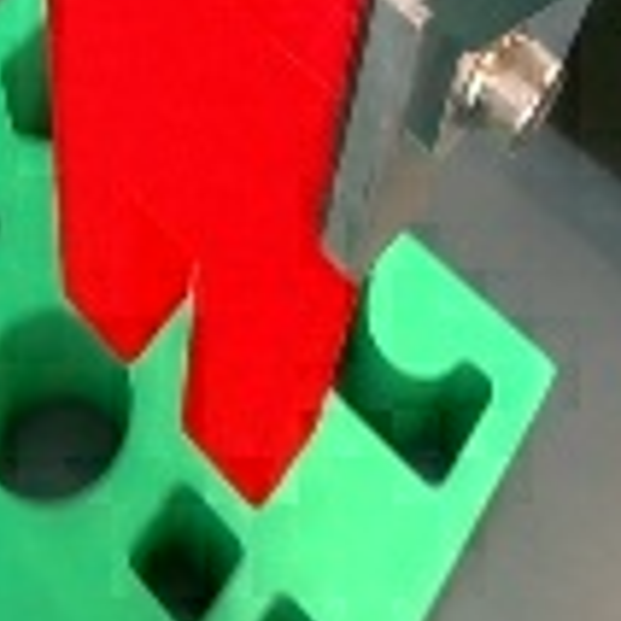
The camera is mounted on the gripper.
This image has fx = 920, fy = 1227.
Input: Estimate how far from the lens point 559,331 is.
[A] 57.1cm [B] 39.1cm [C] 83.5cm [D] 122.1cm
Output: B
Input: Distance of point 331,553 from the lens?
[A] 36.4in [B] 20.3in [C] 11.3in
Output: C
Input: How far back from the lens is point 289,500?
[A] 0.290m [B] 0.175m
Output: A
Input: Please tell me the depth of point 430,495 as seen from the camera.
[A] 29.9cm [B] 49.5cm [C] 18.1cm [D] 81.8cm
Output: A
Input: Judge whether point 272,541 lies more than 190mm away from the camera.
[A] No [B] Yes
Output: B
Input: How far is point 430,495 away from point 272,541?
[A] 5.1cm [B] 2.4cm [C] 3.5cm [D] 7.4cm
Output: A
